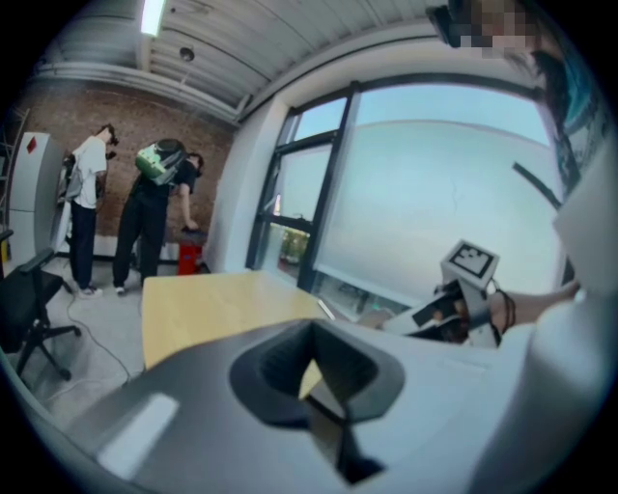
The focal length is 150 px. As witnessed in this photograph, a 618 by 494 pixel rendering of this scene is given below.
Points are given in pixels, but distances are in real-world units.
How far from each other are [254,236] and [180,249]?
0.918 metres

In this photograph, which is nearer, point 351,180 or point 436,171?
point 436,171

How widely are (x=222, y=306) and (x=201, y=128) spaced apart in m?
2.835

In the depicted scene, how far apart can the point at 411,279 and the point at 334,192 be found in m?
0.820

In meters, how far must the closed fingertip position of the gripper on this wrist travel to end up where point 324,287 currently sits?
1.224

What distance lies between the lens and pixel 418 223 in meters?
0.749

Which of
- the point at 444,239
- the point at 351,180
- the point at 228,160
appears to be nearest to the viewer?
the point at 444,239

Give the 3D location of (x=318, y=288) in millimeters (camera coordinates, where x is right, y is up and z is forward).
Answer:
(74, -380, 1285)

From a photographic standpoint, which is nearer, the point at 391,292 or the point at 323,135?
the point at 391,292

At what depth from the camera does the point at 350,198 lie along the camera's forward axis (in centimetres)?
104.3

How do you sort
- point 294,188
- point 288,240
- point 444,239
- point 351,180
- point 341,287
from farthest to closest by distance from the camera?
point 288,240 → point 294,188 → point 341,287 → point 351,180 → point 444,239

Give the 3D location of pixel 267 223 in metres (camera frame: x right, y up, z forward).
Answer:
(-0.536, 0.304, 1.807)

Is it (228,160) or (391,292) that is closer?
(391,292)

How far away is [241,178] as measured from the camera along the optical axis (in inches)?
58.89

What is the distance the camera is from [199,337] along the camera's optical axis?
0.265 meters

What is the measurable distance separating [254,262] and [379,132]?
6.242 feet

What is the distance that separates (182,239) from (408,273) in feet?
9.498

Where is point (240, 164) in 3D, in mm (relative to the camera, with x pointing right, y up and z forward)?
(-876, 1052, 1606)

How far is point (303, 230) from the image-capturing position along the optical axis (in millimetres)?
1222

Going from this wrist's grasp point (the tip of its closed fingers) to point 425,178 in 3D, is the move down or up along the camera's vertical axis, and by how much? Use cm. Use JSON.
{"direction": "up", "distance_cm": 48.0}

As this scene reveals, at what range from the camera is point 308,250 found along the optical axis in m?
1.111

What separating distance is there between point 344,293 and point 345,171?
1012 mm

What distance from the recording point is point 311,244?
43.29 inches

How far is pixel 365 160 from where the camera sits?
97.7cm

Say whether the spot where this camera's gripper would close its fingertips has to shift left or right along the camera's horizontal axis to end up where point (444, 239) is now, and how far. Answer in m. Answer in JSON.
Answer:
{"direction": "right", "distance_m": 0.754}

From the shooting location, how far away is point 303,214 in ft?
4.584

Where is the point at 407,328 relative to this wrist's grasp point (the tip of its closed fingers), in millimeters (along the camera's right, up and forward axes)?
(107, -43, 30)
